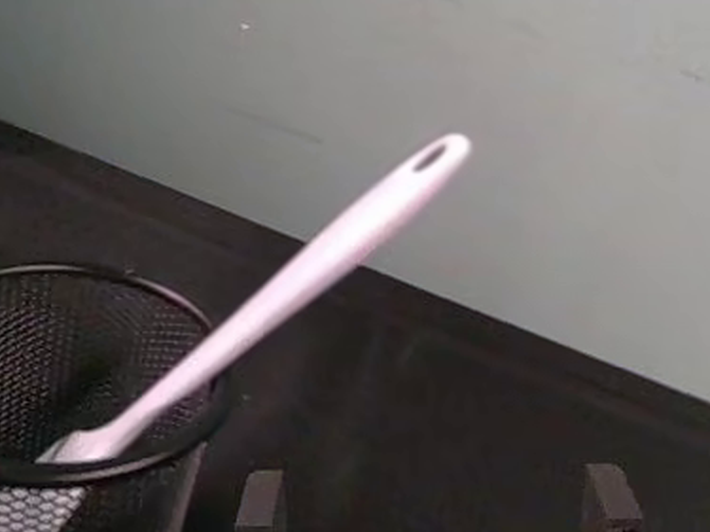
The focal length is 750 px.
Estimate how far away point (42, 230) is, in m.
0.421
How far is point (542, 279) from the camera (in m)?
0.791
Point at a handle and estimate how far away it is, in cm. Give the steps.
Location: (411, 186)
Edge pixels: (105, 442), (467, 140)
Size in the image = √((467 - 105)² + (442 - 140)²) = 471 px
Real size ≈ 12.9 cm
Distance from the camera = focal length · real size / size in the image = 750 · 12.9 / 471 = 20.5 cm
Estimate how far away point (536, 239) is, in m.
0.776
